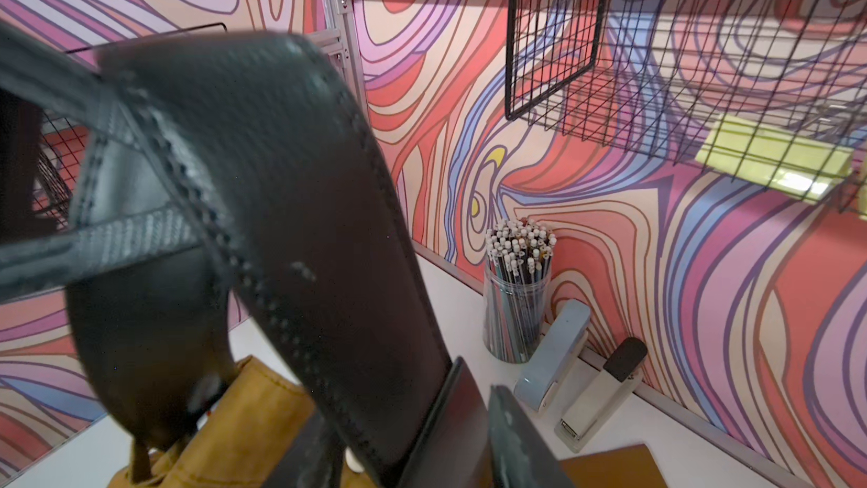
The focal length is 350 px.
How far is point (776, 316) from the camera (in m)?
0.36
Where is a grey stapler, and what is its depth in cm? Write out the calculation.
Location: (543, 372)
Opposite edges: (538, 345), (571, 364)
Apparent span = √((571 - 538)² + (364 - 345)²) = 38 px
Actual span ≈ 4.9 cm
Distance from the camera = focal length · actual span / apparent span = 350 · 4.9 / 38 = 45.1 cm
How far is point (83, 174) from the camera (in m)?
0.08
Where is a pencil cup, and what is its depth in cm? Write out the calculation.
Location: (515, 302)
Opposite edges: (485, 314), (541, 318)
Apparent span = √((541 - 485)² + (318 - 314)²) = 56 px
Actual span ≈ 7.5 cm
Distance from the camera = focal length · actual span / apparent span = 350 · 7.5 / 56 = 46.9 cm
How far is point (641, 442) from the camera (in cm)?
42.2
